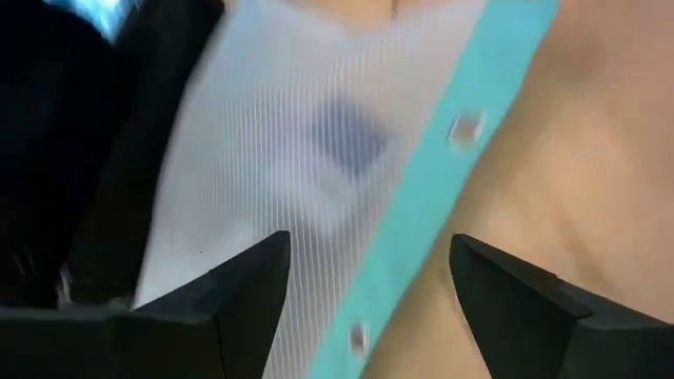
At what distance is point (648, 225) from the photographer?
12.5 cm

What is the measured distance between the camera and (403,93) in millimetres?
206

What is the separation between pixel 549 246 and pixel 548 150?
0.043m

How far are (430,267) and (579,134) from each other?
0.299ft

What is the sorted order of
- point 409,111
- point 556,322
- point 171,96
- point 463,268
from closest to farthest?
point 556,322 → point 463,268 → point 409,111 → point 171,96

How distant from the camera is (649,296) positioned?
121 millimetres

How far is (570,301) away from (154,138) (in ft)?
1.231

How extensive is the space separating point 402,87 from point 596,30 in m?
0.095

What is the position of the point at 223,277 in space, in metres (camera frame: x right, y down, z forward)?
(-0.025, 0.018, 0.072)

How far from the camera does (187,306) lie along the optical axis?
60mm

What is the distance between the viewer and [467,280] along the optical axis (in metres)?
0.094

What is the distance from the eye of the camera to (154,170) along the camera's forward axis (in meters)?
0.348

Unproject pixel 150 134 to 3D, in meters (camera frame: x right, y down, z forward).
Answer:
(-0.194, -0.060, 0.345)

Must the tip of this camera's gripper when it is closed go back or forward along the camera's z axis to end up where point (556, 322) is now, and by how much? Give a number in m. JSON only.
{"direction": "back", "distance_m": 0.048}

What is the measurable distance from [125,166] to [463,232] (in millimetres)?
322

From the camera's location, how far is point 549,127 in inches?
6.00

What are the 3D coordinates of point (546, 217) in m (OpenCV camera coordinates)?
(0.090, 0.011, 0.147)

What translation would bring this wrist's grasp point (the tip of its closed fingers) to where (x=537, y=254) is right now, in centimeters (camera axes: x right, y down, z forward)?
(7.6, 0.8, 3.7)

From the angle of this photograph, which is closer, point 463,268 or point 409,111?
point 463,268

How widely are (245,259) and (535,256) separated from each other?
0.126 metres

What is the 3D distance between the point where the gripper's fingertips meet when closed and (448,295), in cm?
8.1

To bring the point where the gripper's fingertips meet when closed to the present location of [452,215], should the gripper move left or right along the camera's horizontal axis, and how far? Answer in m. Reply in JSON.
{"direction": "right", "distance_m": 0.048}

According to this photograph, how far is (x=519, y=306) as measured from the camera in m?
0.071

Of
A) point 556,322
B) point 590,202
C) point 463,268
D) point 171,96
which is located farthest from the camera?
point 171,96

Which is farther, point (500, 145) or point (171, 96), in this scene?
point (171, 96)

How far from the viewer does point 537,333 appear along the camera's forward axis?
0.217 ft
